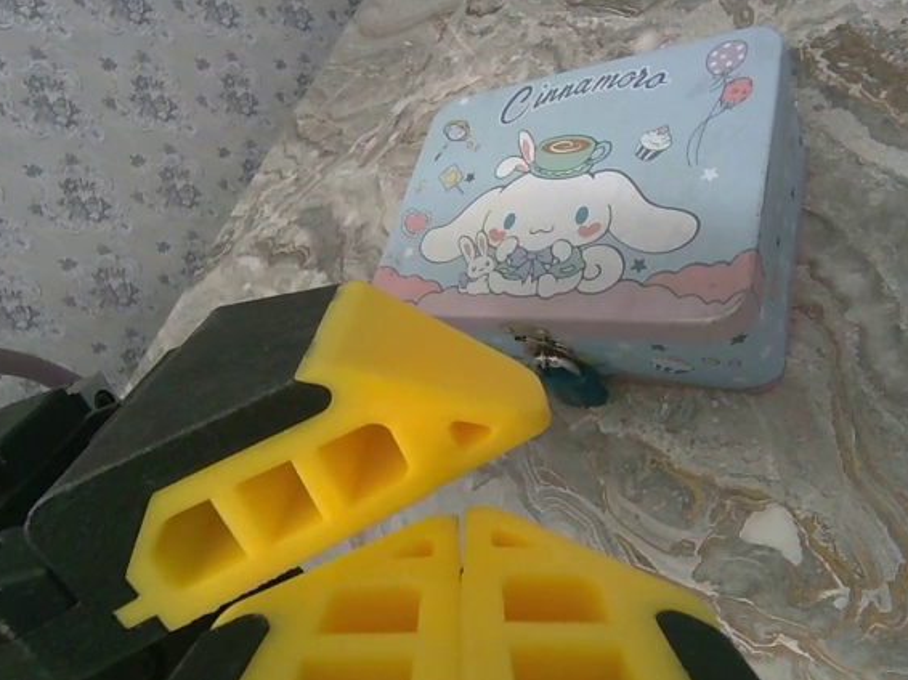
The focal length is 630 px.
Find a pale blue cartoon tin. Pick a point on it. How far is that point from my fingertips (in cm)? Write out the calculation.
Where the fingertips would meet: pixel (460, 544), depth ≈ 9.3 cm
Pale blue cartoon tin: pixel (599, 218), depth ≈ 24.5 cm
Ahead = object depth - fingertip depth = 24.5 - 9.3 = 15.2 cm
Right of the fingertips ≈ 5.6 cm
Down from the fingertips ≈ -7.0 cm
Total distance = √(ahead² + right² + down²) = √(15.2² + 5.6² + (-7.0)²) = 17.6 cm
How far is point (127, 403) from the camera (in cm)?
9.3
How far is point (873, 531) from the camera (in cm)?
21.3
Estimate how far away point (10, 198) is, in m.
0.53
